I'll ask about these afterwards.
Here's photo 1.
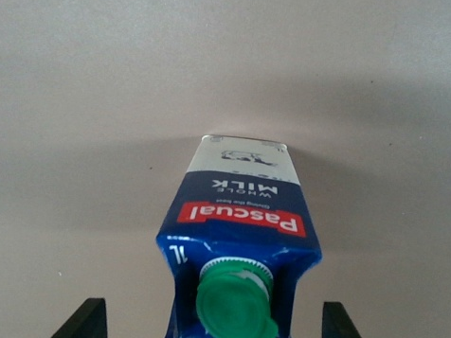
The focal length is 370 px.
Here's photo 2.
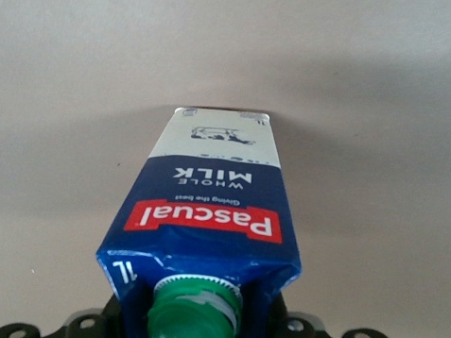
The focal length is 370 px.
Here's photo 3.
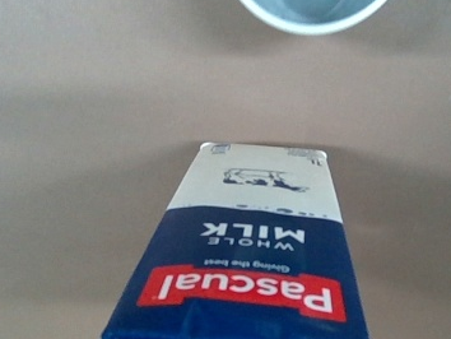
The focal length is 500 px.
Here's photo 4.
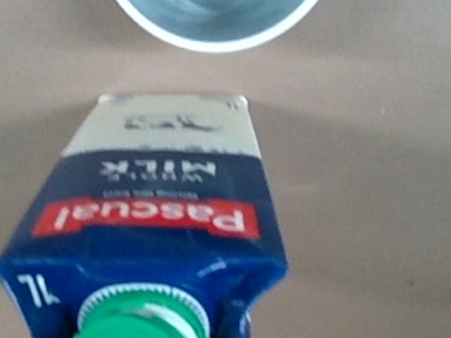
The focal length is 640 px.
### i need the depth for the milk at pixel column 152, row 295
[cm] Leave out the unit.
14.5

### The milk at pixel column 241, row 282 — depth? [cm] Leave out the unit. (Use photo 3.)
14.4

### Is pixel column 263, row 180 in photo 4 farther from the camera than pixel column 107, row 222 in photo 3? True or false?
False.

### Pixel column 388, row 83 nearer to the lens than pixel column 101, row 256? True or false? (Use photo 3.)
True.

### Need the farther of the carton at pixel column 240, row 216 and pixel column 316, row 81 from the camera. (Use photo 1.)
pixel column 316, row 81

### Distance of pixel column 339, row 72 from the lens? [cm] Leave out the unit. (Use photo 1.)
30.9

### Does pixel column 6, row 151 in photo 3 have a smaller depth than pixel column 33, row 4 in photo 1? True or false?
False.

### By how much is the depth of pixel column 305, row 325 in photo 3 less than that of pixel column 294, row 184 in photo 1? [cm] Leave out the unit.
9.5

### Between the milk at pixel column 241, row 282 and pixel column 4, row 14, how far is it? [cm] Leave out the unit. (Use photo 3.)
27.0

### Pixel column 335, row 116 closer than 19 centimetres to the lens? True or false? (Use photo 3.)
False.

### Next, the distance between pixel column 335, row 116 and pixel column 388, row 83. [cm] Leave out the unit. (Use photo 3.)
3.8

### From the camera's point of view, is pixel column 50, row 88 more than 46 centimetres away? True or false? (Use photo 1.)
False.

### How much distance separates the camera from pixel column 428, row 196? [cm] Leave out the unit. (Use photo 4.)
34.5

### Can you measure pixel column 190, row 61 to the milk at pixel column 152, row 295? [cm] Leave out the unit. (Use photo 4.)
19.2

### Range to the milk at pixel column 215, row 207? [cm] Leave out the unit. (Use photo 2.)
14.8

